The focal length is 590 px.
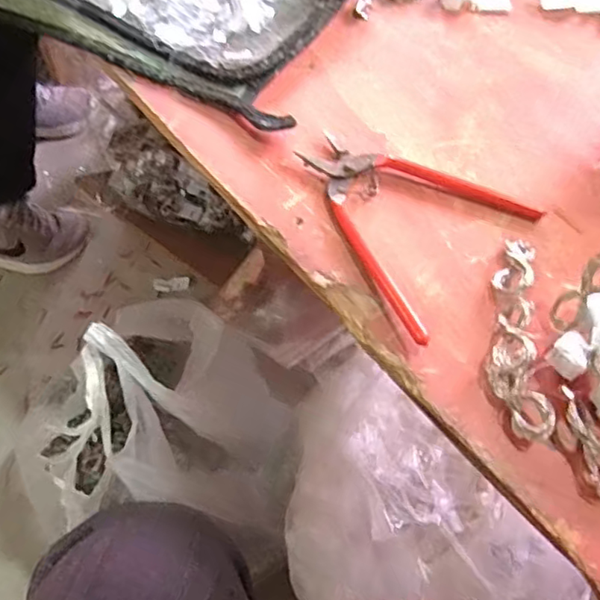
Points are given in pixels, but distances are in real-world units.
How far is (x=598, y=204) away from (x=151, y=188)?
19.76 inches

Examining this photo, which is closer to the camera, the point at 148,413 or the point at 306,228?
the point at 306,228

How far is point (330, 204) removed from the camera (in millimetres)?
360

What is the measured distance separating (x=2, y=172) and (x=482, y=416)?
0.740 m

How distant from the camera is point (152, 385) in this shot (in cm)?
50.6

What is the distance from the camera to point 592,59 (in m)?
0.455

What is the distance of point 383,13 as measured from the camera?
46.3cm

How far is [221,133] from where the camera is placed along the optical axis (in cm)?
38.5

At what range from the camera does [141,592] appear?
1.016 feet

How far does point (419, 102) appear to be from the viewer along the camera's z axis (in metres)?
0.414

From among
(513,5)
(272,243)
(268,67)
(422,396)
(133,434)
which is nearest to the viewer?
(422,396)

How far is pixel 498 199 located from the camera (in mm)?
376

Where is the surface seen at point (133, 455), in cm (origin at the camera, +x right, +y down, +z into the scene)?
(-15.6, 14.5, 55.8)

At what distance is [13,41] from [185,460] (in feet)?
1.798

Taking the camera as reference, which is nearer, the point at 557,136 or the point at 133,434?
the point at 557,136

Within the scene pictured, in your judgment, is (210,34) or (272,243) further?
(210,34)

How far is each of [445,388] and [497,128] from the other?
20.2cm

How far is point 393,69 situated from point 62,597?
1.296ft

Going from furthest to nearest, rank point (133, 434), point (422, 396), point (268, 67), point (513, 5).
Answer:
point (133, 434) → point (513, 5) → point (268, 67) → point (422, 396)

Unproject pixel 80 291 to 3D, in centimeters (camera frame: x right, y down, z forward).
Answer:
(-34.4, -1.4, 93.5)

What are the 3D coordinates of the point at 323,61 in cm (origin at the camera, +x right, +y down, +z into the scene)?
(1.7, -17.5, 43.1)

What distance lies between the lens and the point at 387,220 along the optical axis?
36.0 cm

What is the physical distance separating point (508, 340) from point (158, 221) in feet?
1.678
